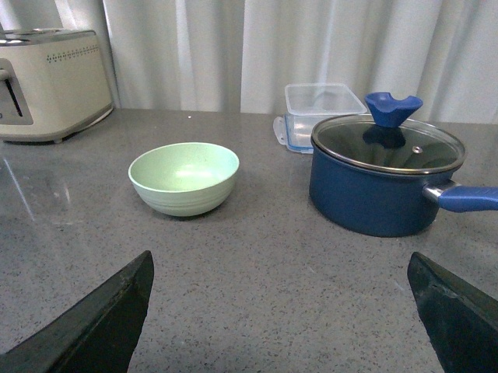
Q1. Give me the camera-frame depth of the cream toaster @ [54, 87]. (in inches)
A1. about 21.1 inches

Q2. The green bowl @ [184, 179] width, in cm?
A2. about 11.1 centimeters

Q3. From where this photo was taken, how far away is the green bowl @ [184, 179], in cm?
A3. about 42.6 centimeters

